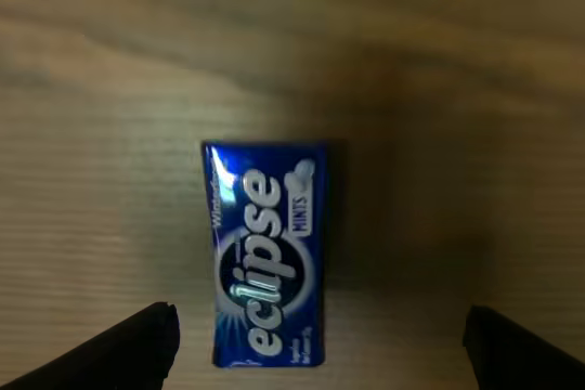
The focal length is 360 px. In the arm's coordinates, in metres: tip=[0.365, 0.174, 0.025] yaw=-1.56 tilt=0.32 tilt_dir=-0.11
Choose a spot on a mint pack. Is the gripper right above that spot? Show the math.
Mint pack: at (269, 270)
Spot straight below the gripper: (324, 280)
Error right in the picture ≈ -0.018 m
Error up in the picture ≈ 0.004 m
Picture right, in the arm's axes = (cos(yaw), sin(yaw)) = (cos(-1.56), sin(-1.56)) = (0.011, -1.000)
Picture up, in the arm's axes = (-sin(yaw), cos(yaw)) = (1.000, 0.011)
Move = error right × picture right + error up × picture up = -0.018 × (0.011, -1.000) + 0.004 × (1.000, 0.011) = (0.004, 0.018) m
Target = tip + move = (0.365, 0.174) + (0.004, 0.018) = (0.369, 0.192) m
Distance to move = √(0.004² + 0.018²) = 0.018 m
Lined up (within 0.02 m)? 0.018 < 0.02, so yes
